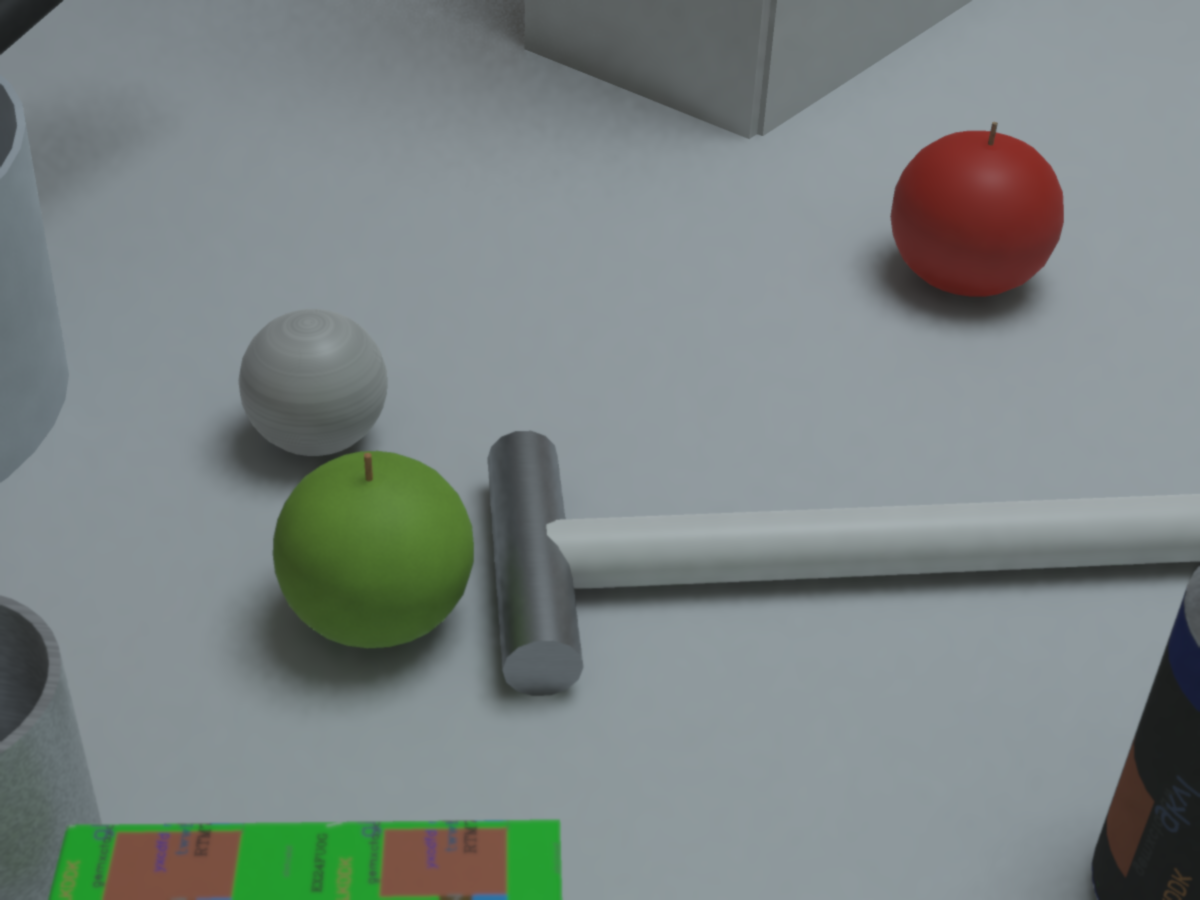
the ball at <313, 382> depth (from camera):
62.4 centimeters.
3D distance between the ball at <313, 382> and the hammer at <775, 548>:
18.0 centimeters.
pixel <379, 744> camera distance:
55.0 centimeters.
